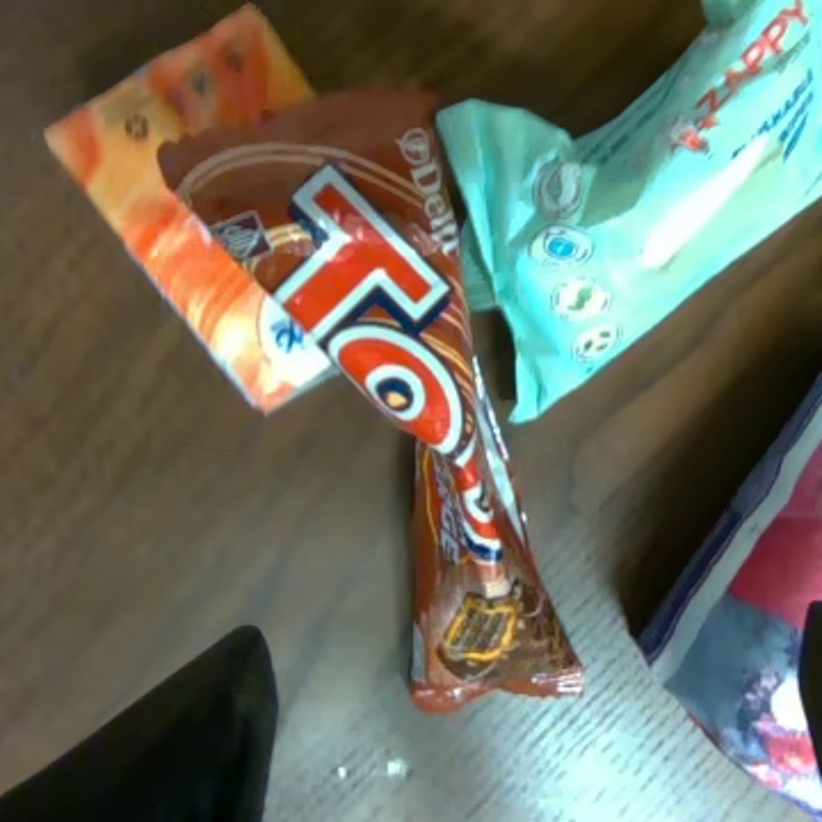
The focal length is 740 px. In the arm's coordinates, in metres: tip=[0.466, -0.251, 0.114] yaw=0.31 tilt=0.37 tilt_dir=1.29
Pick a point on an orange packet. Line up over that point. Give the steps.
Orange packet: at (227, 78)
Going straight down, the gripper lands at: (440, 505)
Offset right in the picture ≈ -0.048 m
Offset up in the picture ≈ 0.100 m
Picture right, in the arm's axes = (cos(yaw), sin(yaw)) = (cos(0.31), sin(0.31)) = (0.952, 0.305)
Picture up, in the arm's axes = (-sin(yaw), cos(yaw)) = (-0.305, 0.952)
Move = offset right × picture right + offset up × picture up = -0.048 × (0.952, 0.305) + 0.100 × (-0.305, 0.952) = (-0.076, 0.081) m
New position = tip + move = (0.466, -0.251) + (-0.076, 0.081) = (0.390, -0.170) m
Length of the move = √((-0.076)² + 0.081²) = 0.111 m
Lined up before the move (within 0.02 m)? 0.111 ≥ 0.02, so no
